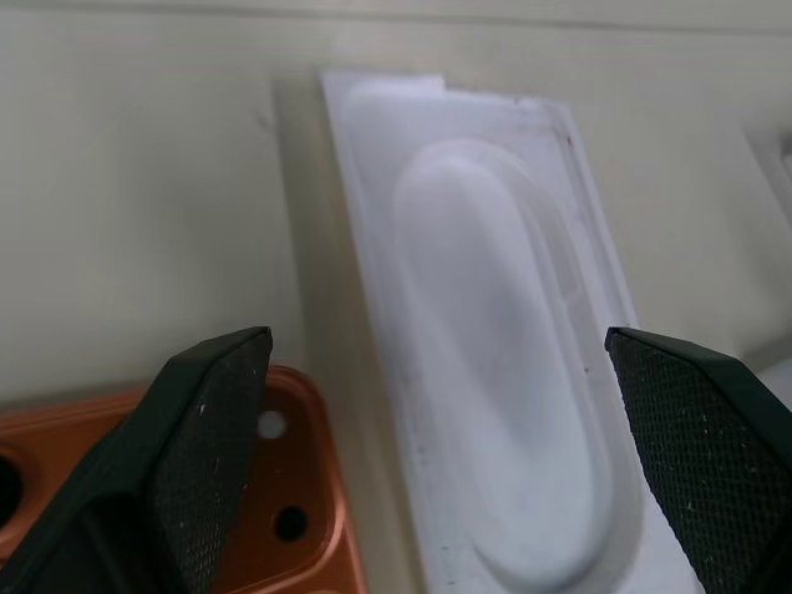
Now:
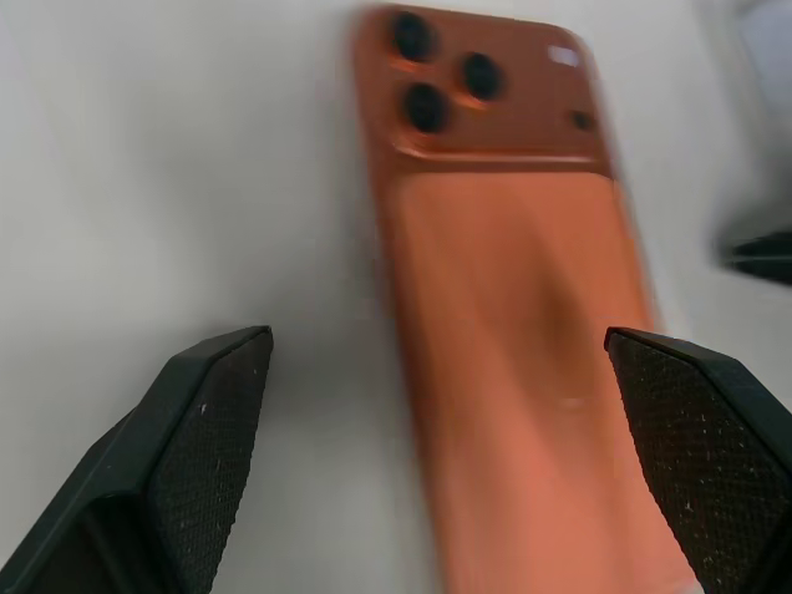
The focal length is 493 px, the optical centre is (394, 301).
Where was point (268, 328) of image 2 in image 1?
on the gripper
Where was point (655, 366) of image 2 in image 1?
on the gripper
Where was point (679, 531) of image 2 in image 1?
on the gripper
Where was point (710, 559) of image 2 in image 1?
on the gripper
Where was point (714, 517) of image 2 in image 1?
on the gripper
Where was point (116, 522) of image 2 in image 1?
on the gripper
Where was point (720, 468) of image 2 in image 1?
on the gripper
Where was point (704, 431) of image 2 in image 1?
on the gripper
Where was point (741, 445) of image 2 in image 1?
on the gripper
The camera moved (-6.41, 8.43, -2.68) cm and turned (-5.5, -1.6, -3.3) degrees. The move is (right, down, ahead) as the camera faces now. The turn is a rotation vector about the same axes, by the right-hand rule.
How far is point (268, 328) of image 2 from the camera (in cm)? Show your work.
Match in image 1: it moves with the camera, so can't triangulate
Estimated depth ≈ 9.4 cm
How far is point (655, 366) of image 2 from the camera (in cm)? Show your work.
Match in image 1: it moves with the camera, so can't triangulate
Estimated depth ≈ 8.3 cm
